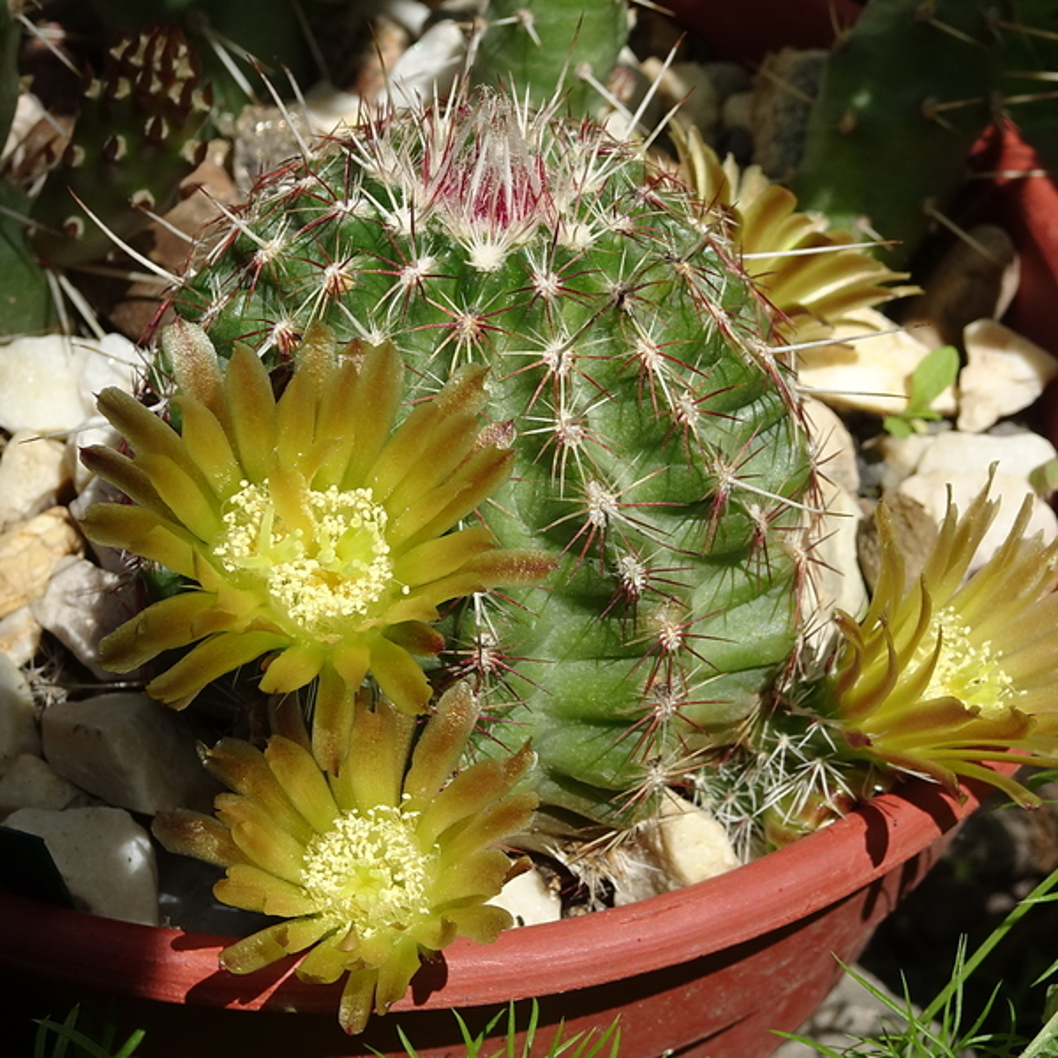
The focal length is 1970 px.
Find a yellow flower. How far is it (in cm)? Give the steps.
Position in the image: (302, 524)
Endpoints: (94, 506), (549, 563)
Size in the image = √((549 - 94)² + (563 - 506)²) = 459 px
True size ≈ 2.5 cm
Distance from the camera = focal length × true size / size in the image = 1970 × 2.5 / 459 = 10.7 cm
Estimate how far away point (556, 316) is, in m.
0.114
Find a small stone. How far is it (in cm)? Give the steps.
Position in the image: (127, 752)
Endpoints: (43, 718), (216, 789)
Size in the image = √((216 - 43)² + (789 - 718)²) = 187 px
True size ≈ 1.3 cm
Distance from the camera = focal length × true size / size in the image = 1970 × 1.3 / 187 = 13.7 cm
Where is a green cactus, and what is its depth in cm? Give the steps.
Position in the image: (572, 409)
Endpoints: (392, 119), (736, 732)
Size in the image = √((736 - 392)² + (732 - 119)²) = 703 px
True size ≈ 4.2 cm
Distance from the camera = focal length × true size / size in the image = 1970 × 4.2 / 703 = 11.8 cm
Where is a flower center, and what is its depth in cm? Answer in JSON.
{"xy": [311, 551], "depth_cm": 11.2}
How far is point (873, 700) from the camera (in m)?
0.127
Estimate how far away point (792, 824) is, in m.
0.136
